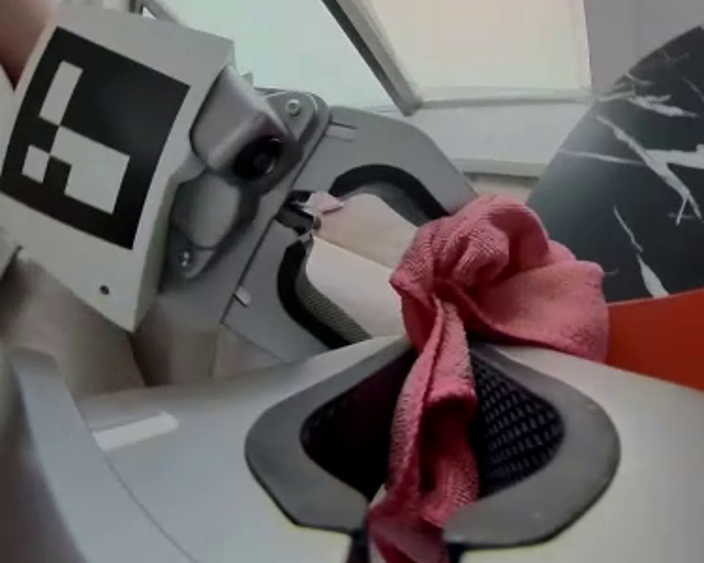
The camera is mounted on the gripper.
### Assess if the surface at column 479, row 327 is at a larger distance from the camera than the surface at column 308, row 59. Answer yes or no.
No

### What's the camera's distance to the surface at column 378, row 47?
0.940 meters

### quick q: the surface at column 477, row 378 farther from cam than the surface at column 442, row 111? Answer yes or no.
No

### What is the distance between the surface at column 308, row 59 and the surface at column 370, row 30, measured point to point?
0.465 meters

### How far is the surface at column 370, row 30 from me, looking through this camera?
0.880 meters

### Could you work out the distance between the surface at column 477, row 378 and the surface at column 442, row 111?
1.355 meters

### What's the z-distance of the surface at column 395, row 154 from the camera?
0.102 meters

